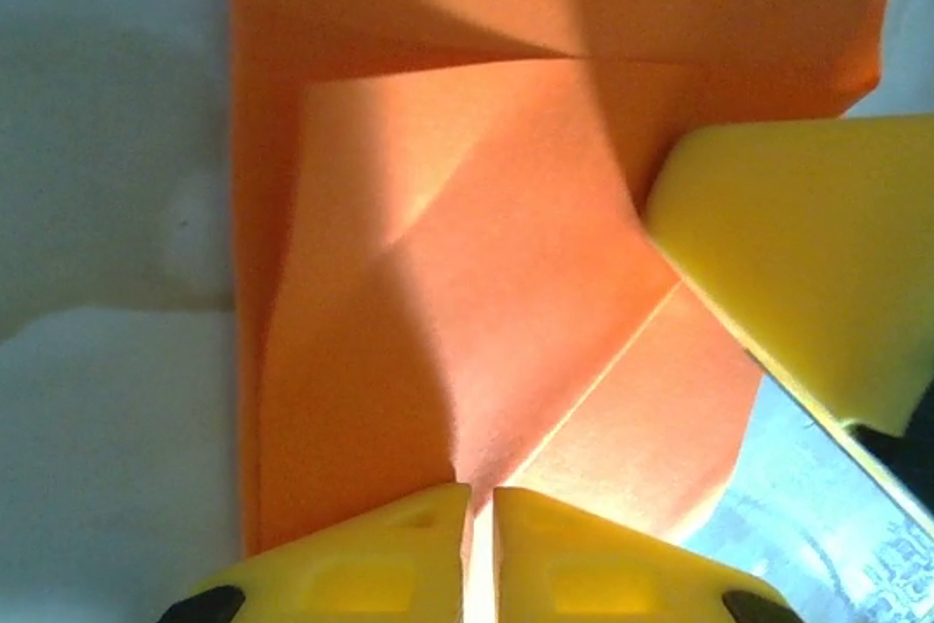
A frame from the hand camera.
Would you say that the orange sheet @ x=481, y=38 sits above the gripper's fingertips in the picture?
Yes.
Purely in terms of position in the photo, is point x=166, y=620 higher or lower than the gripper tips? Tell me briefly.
Point x=166, y=620 is lower in the photo.
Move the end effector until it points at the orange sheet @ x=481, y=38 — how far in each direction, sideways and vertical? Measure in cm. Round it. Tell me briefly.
Just 0cm left and 6cm up.
